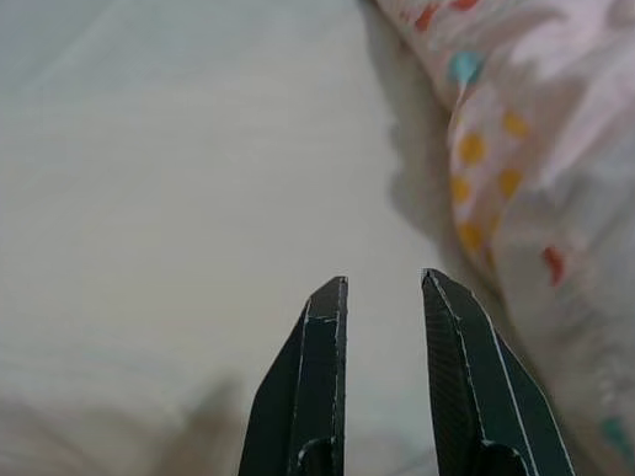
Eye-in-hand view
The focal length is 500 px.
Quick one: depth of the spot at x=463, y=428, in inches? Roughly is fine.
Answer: 3 inches or so.
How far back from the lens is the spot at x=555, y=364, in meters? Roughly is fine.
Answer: It's 0.18 meters away.
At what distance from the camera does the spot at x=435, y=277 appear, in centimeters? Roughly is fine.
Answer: About 11 centimeters from the camera.
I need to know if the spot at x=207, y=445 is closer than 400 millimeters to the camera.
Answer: yes
